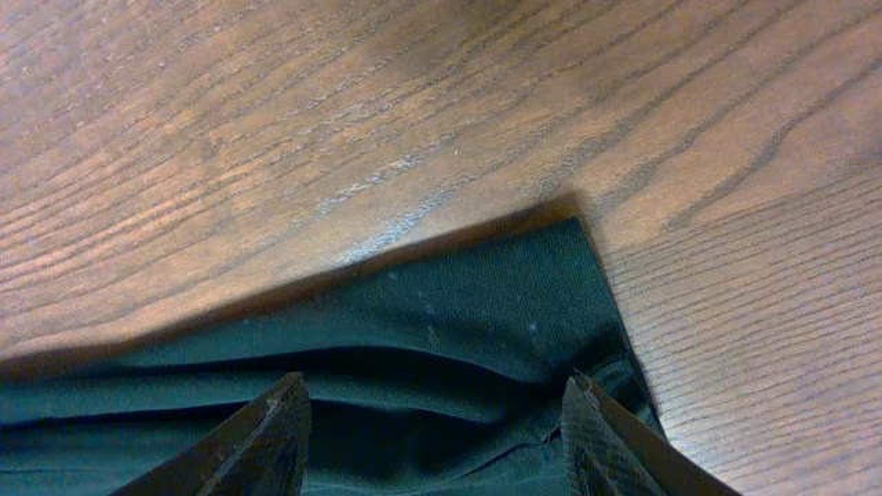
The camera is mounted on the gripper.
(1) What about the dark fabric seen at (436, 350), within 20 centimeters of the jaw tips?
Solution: Yep.
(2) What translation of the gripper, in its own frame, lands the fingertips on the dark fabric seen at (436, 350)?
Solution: Left 0.1 centimeters / down 5.3 centimeters / forward 8.9 centimeters.
